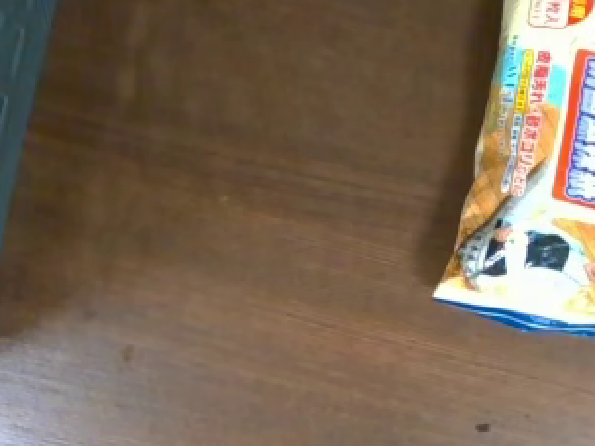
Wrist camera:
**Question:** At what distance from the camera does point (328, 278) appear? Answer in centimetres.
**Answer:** 38.2cm, roughly.

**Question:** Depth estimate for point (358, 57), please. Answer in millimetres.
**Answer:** Depth: 386mm.

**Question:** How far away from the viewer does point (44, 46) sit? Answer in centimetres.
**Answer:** 40.5cm.

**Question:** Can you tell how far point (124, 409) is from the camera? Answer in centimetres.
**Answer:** 39.7cm from the camera.

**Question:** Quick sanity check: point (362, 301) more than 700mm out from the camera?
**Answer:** No

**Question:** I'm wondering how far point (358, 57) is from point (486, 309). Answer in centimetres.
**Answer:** approx 16.7cm

